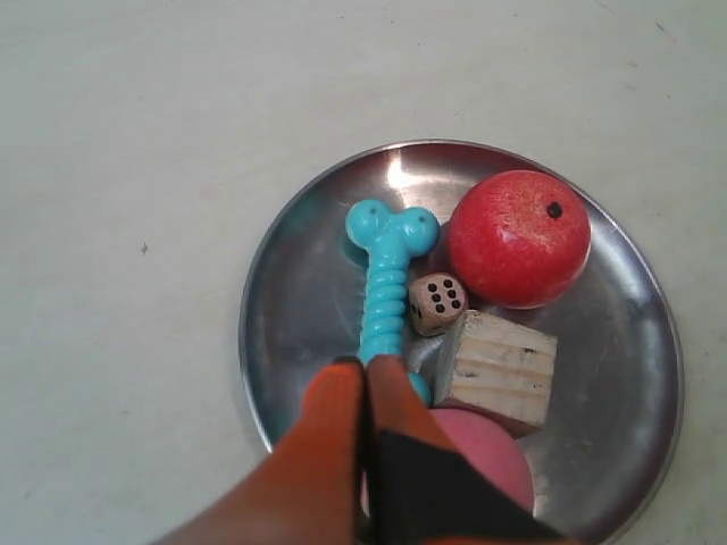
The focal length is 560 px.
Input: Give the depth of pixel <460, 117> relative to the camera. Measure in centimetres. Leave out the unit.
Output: 41.6
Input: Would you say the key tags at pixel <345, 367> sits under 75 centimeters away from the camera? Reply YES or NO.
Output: no key tags in this image
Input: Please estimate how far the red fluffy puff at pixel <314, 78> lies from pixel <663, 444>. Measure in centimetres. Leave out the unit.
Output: no red fluffy puff in view
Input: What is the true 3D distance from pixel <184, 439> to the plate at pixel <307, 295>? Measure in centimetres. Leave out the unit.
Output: 10.1
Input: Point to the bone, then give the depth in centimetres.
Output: <386, 285>, 32.2 centimeters
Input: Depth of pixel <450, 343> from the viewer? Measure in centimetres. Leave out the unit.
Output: 30.5
